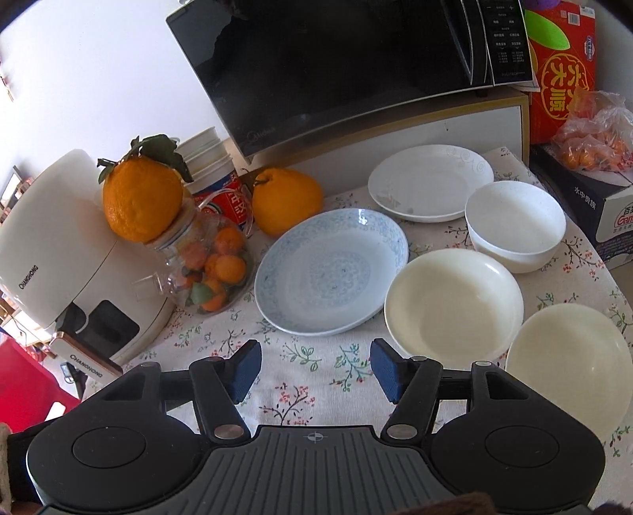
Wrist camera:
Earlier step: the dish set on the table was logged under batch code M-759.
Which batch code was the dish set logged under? M-759
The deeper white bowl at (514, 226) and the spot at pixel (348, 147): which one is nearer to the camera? In this photo, of the deeper white bowl at (514, 226) and the spot at pixel (348, 147), the one closer to the camera is the deeper white bowl at (514, 226).
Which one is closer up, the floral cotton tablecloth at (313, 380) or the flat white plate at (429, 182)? The nearer to the camera, of the floral cotton tablecloth at (313, 380) and the flat white plate at (429, 182), is the floral cotton tablecloth.
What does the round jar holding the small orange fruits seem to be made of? Clear glass or plastic
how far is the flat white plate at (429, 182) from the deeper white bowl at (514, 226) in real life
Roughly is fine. Between the deeper white bowl at (514, 226) and the flat white plate at (429, 182), the distance is 15 centimetres.
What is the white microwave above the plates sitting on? The microwave is actually black, and it sits on a raised shelf with a wood-coloured edge.
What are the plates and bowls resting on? They are on a table covered with a white cloth that has a floral print.
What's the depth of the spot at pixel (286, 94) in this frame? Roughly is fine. The scene depth at the spot at pixel (286, 94) is 33 centimetres.
